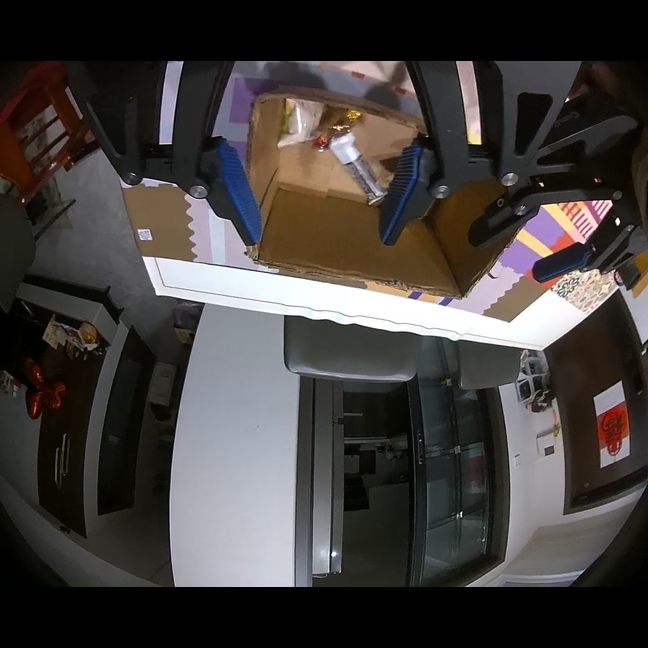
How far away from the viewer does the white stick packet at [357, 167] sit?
Roughly 25.9 cm.

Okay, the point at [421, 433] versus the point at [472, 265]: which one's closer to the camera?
The point at [472, 265].

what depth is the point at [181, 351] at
Roughly 254.1 cm.

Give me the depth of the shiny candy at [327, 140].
Roughly 24.0 cm.

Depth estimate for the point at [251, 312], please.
Roughly 140.4 cm.

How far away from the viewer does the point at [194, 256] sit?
Roughly 40.9 cm.

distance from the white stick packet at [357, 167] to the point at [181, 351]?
Roughly 288.9 cm.

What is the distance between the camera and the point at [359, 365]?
Roughly 60.9 cm.

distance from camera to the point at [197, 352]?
Roughly 118.9 cm.

